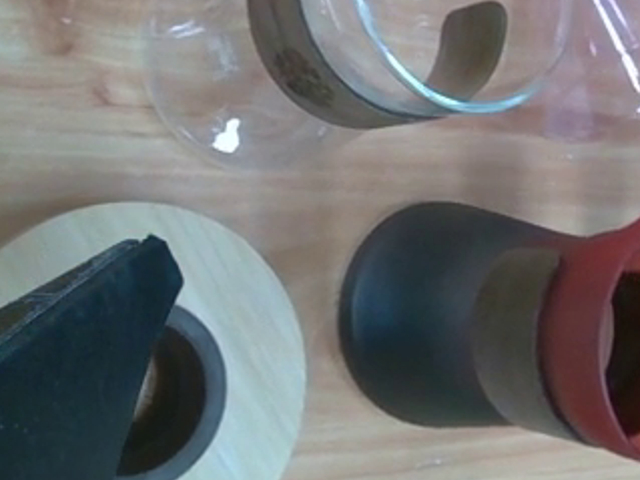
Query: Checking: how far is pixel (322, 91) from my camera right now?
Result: 9.2 inches
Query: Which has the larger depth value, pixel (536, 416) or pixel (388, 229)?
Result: pixel (388, 229)
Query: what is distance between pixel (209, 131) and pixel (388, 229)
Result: 3.1 inches
